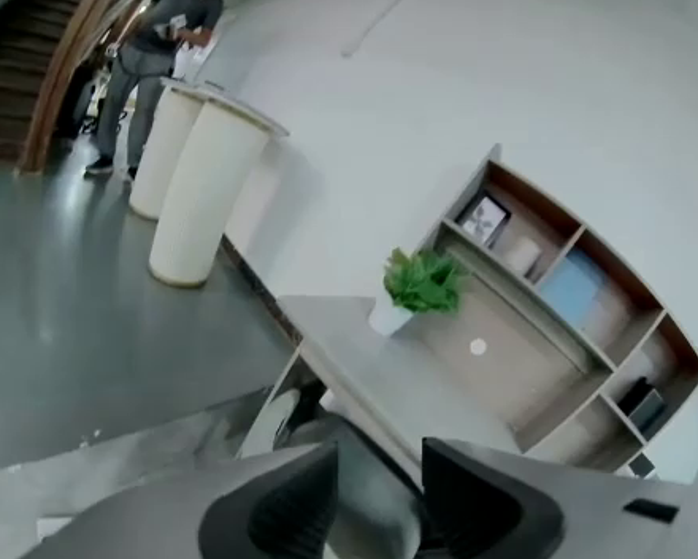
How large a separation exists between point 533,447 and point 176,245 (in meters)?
1.41

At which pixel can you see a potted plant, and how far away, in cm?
(421, 281), 56.3 cm

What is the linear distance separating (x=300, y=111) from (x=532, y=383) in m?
1.61

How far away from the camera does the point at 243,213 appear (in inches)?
54.67

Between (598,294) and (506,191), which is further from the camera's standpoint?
(506,191)

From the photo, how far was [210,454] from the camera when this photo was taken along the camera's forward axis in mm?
634

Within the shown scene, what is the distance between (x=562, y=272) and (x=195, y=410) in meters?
1.08

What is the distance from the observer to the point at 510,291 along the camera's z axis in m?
0.60

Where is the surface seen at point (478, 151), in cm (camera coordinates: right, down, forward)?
(41.8, -44.7, 71.2)

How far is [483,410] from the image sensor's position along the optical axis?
0.56 meters

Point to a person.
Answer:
[170,34]

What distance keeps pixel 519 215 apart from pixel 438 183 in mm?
289

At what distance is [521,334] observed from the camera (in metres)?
0.59

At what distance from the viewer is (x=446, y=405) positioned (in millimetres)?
477

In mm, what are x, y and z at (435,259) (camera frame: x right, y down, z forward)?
(226, -57, 610)

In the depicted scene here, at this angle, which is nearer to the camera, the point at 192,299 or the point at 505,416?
the point at 505,416

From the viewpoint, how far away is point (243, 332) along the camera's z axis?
0.96 metres

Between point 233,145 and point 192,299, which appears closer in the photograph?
point 233,145

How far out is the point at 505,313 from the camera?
0.62m

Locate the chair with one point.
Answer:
(373, 526)

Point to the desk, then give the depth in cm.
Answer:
(391, 389), 42.2 cm
